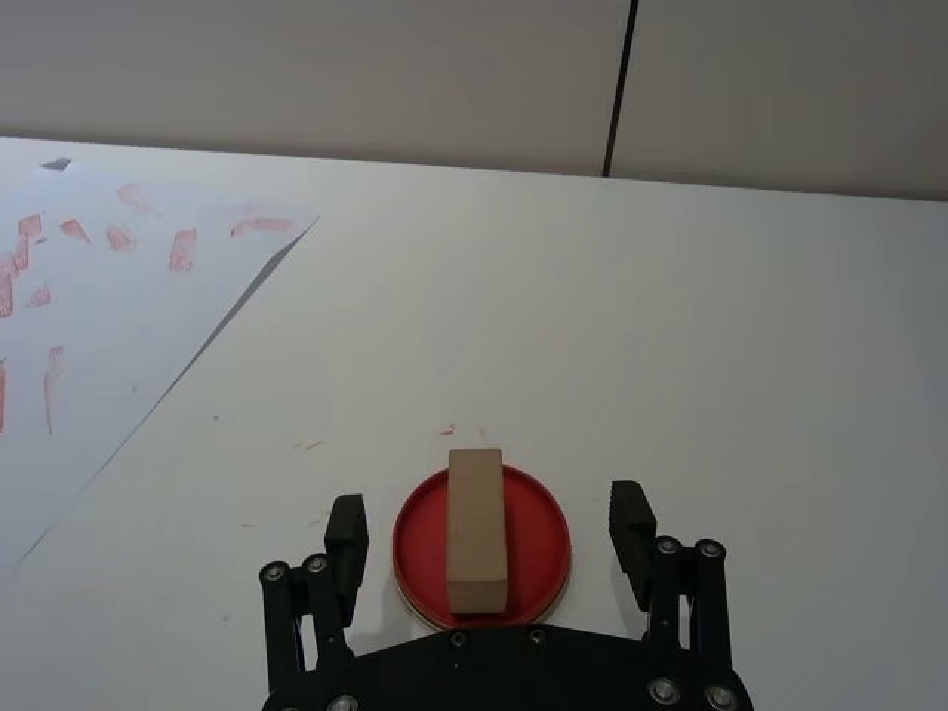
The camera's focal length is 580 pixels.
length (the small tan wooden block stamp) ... 5.3cm
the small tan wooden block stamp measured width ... 1.8cm
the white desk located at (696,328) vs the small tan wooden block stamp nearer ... the small tan wooden block stamp
